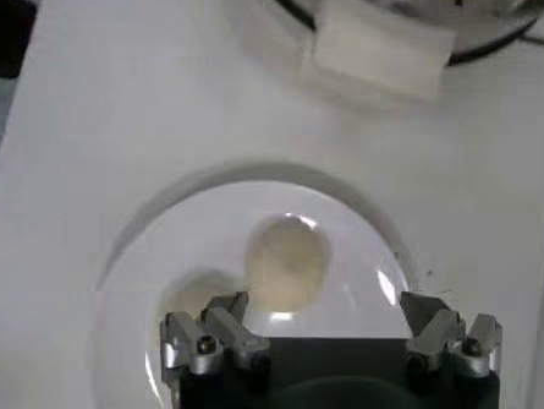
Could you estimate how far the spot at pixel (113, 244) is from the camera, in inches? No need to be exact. 15 inches
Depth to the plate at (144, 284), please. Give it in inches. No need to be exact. 15 inches
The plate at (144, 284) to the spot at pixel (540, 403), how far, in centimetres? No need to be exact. 45 centimetres
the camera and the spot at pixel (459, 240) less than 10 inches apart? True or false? False
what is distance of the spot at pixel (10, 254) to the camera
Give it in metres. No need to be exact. 0.38 metres
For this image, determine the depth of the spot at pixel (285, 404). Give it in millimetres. 127 millimetres
